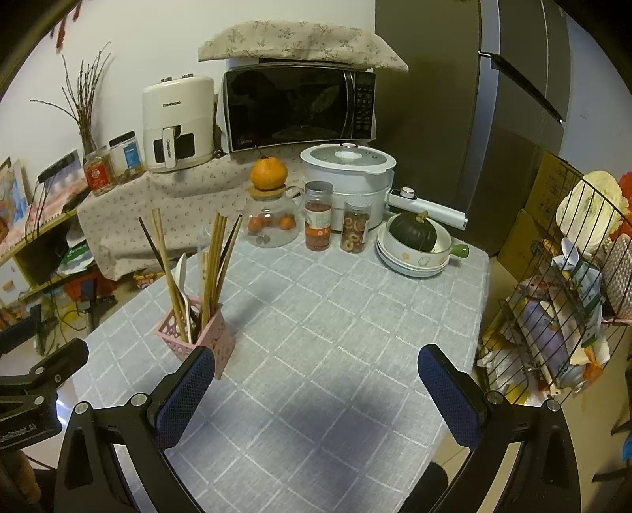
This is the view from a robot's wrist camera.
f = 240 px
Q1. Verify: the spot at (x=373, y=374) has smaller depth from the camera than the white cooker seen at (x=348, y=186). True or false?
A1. true

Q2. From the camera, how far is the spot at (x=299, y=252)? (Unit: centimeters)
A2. 54.0 centimeters

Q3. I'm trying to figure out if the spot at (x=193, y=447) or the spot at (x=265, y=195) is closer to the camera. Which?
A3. the spot at (x=193, y=447)

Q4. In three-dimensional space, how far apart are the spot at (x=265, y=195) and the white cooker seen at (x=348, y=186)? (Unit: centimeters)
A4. 17.7 centimeters

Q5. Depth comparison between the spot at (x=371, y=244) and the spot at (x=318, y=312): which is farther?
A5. the spot at (x=371, y=244)

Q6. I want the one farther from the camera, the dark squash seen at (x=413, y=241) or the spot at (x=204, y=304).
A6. the dark squash seen at (x=413, y=241)

